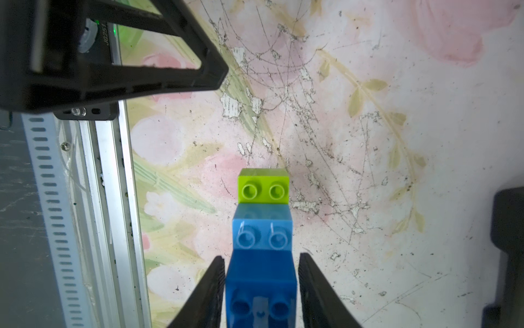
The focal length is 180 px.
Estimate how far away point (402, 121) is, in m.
0.212
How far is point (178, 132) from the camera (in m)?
0.224
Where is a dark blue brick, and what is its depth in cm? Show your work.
Position in the image: (261, 278)
Endpoints: (225, 288), (296, 288)
Apparent size = 296 − 225 = 71 px
True size ≈ 3.1 cm
Distance = focal length × true size / apparent size = 180 × 3.1 / 71 = 7.9 cm
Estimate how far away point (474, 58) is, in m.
0.197
